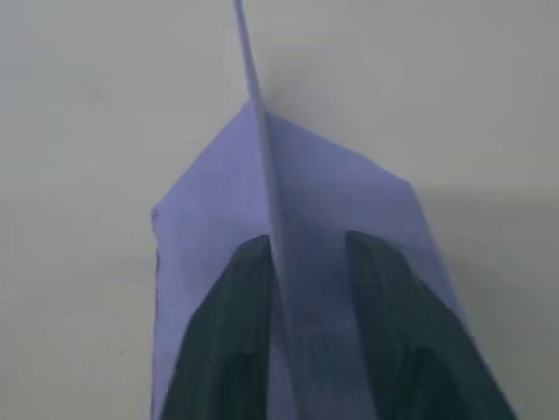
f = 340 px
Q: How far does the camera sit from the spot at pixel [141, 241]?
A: 114 millimetres
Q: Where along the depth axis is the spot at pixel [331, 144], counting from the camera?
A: 121 millimetres
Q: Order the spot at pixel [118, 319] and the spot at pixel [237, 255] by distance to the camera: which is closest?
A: the spot at pixel [237, 255]
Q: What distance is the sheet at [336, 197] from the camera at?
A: 111 millimetres
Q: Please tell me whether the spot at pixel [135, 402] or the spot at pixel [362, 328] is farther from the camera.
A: the spot at pixel [135, 402]
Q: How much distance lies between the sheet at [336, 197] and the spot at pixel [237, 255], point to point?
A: 43 millimetres
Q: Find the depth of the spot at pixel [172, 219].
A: 110 millimetres
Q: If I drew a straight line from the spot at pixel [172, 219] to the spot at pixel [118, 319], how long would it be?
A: 35 millimetres
